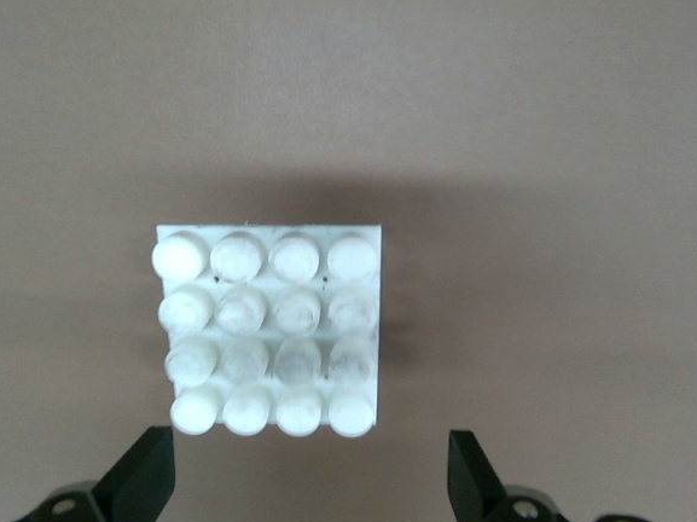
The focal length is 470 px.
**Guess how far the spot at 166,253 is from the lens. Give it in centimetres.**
Estimated at 23.5 centimetres.

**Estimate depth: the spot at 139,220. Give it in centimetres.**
Somewhere near 26.4 centimetres.

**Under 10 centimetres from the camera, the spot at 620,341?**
no

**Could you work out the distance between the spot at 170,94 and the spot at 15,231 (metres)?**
It's about 0.123 metres.

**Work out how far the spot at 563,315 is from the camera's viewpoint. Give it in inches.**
10.8 inches or so.

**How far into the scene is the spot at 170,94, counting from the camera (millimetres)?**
Around 248 millimetres.

